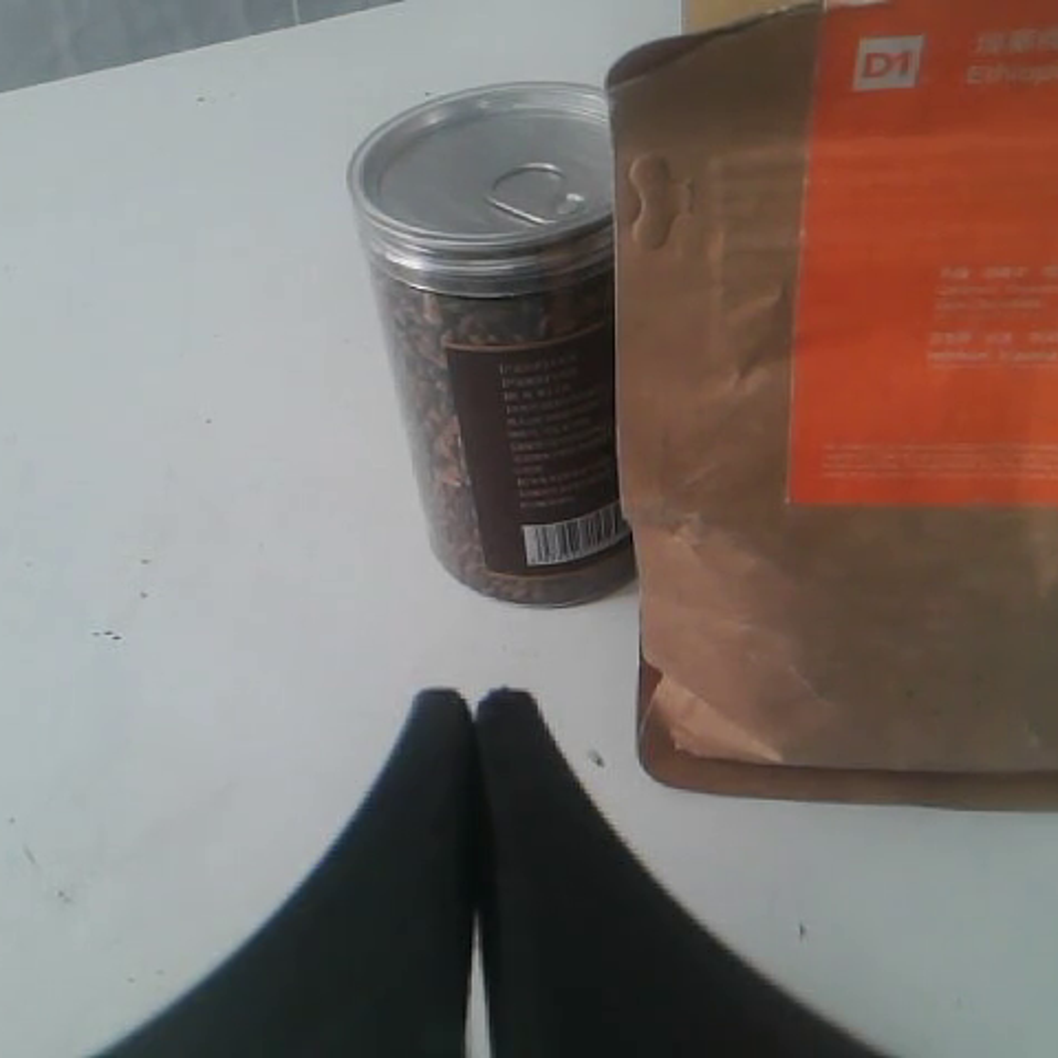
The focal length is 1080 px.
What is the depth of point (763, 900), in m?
0.244
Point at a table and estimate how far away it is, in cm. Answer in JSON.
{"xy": [87, 549], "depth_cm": 35.4}
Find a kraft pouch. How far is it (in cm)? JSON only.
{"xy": [880, 441], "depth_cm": 19.4}
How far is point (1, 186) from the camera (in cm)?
56.6
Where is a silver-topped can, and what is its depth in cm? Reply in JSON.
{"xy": [494, 331], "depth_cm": 23.8}
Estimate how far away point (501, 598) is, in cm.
31.4
